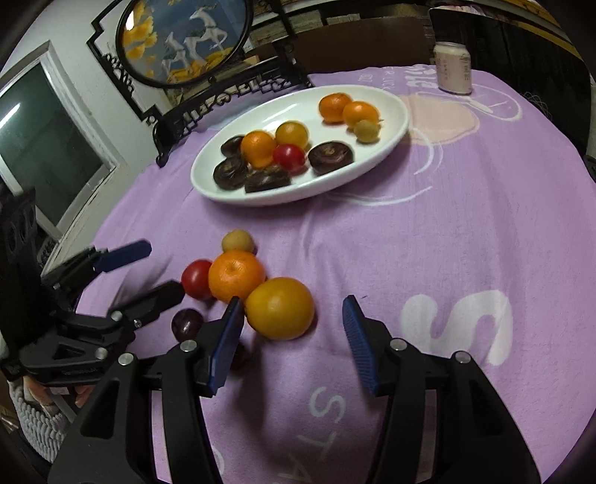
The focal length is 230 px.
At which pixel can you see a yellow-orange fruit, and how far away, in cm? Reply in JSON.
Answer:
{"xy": [279, 308], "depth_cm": 11.0}

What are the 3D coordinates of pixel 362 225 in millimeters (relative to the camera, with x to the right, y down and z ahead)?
(48, -13, 160)

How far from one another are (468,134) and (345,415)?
0.900 ft

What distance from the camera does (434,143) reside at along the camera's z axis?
185mm

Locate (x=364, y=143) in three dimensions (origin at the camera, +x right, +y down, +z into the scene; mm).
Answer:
(70, -101, 210)

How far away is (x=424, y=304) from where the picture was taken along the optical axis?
11.1 centimetres

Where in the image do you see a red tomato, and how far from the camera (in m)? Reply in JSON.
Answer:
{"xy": [196, 279], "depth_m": 0.152}

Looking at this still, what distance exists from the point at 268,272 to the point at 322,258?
0.132 feet

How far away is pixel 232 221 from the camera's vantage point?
21.3 cm

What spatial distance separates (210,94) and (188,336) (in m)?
0.49

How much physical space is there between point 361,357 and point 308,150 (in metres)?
0.21

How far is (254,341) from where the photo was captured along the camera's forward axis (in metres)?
0.14

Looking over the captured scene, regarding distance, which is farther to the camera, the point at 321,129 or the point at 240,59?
the point at 240,59

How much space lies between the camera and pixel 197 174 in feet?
0.77

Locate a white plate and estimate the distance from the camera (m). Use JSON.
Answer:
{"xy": [260, 201], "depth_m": 0.168}

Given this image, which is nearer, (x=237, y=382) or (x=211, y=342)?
(x=211, y=342)

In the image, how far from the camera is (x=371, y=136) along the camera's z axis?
0.642 ft

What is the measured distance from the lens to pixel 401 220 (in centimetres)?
15.0

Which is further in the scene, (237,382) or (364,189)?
(364,189)

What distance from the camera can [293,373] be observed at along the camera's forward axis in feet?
0.38
